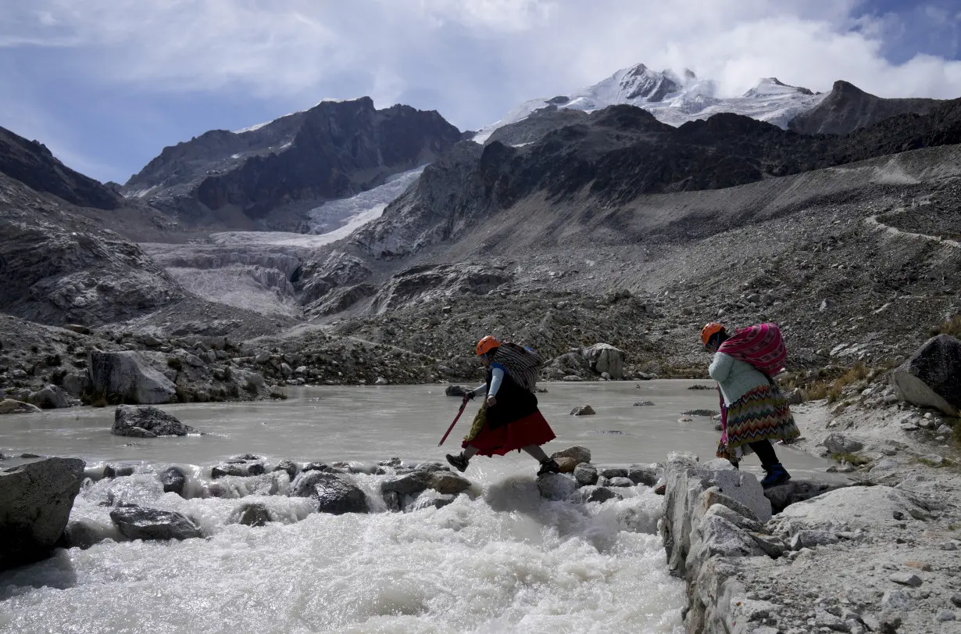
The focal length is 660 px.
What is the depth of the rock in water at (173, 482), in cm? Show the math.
Edges: (176, 466), (176, 493)
Actual size ≈ 27.8 cm
Size in pixels = 493 − 466 = 27 px
Distance = focal length × actual size / size in pixels = 660 × 27.8 / 27 = 679.6 cm
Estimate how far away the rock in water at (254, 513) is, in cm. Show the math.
Edges: (238, 518), (271, 518)
Actual size ≈ 30.5 cm
Size in pixels = 271 − 238 = 33 px
Distance = focal length × actual size / size in pixels = 660 × 30.5 / 33 = 610.0 cm
